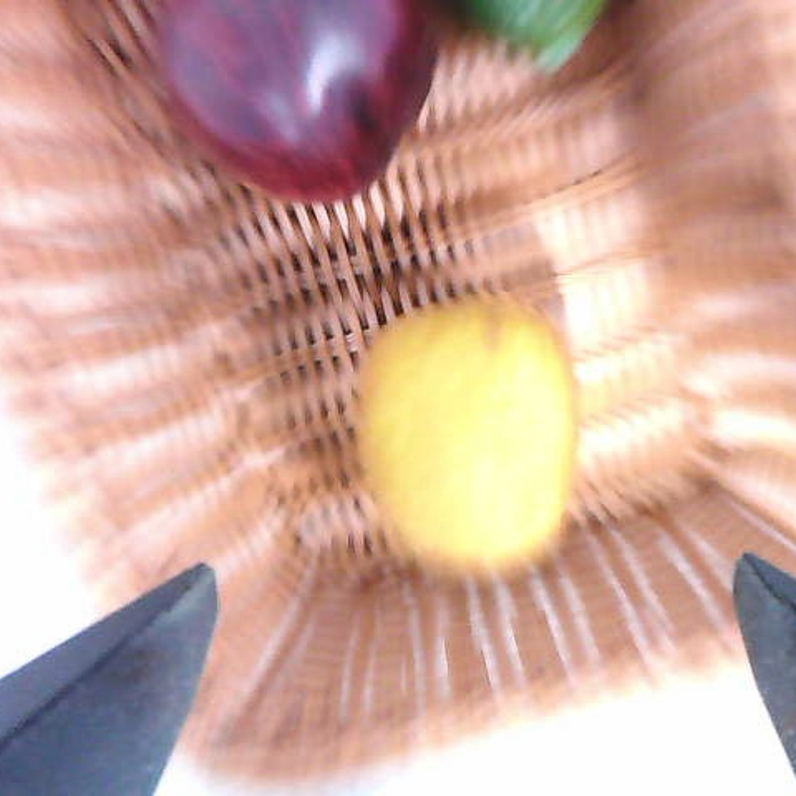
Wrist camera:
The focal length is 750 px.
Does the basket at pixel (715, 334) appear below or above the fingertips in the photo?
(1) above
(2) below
(1) above
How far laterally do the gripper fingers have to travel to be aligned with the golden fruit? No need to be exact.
Left by 4 mm
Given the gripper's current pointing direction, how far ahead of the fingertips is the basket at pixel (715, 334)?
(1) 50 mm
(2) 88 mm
(2) 88 mm
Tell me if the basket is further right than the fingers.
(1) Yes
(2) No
(1) Yes
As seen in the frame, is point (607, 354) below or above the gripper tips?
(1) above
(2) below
(1) above
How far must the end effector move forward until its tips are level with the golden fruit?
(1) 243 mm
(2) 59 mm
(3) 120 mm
(2) 59 mm
